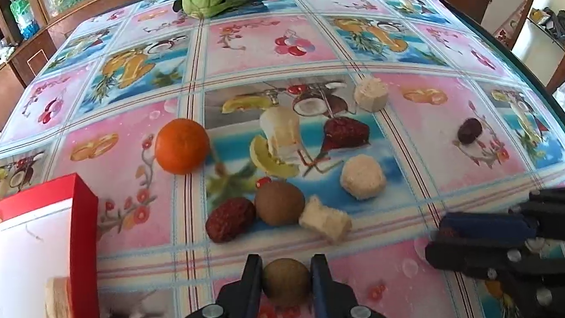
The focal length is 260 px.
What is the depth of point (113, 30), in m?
0.30
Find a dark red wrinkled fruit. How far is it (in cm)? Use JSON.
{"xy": [236, 214], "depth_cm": 12.6}
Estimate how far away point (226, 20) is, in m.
0.27
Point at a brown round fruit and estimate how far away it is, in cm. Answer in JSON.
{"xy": [286, 277], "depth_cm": 10.4}
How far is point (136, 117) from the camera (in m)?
0.18
